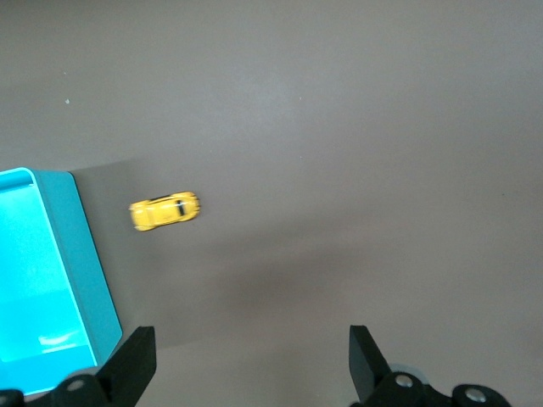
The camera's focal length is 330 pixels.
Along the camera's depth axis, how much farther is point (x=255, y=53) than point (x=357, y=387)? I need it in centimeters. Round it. It's 37 centimetres deeper.
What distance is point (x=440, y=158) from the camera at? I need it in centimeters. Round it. Point (x=440, y=158) sits about 54 centimetres away.
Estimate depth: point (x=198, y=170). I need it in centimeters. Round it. Roughly 54 centimetres.
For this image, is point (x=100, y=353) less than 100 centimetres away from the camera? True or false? true
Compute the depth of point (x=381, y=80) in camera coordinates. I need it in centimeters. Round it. Close to 52 centimetres.
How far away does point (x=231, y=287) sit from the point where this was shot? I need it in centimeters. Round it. It's 57 centimetres away.
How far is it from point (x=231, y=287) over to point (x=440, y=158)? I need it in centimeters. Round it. 41 centimetres
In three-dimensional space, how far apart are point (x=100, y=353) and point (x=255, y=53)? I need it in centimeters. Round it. approx 52 centimetres
